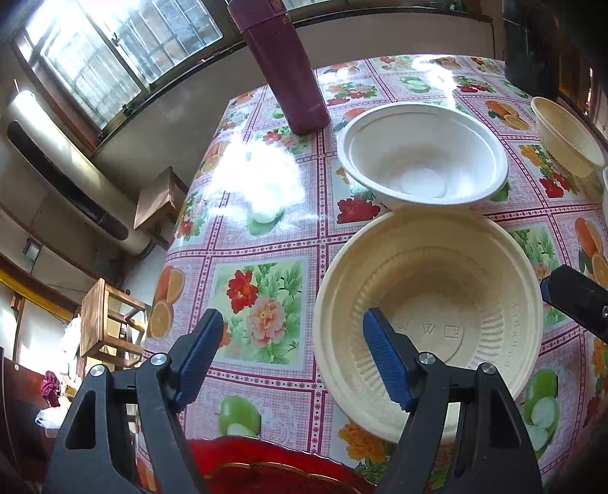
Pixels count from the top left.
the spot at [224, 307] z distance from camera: 207 millimetres
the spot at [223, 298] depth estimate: 212 millimetres
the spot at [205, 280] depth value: 228 millimetres
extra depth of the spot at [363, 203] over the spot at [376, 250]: 61 millimetres
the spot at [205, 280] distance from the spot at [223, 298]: 33 millimetres
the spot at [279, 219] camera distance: 237 millimetres
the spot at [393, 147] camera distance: 209 millimetres
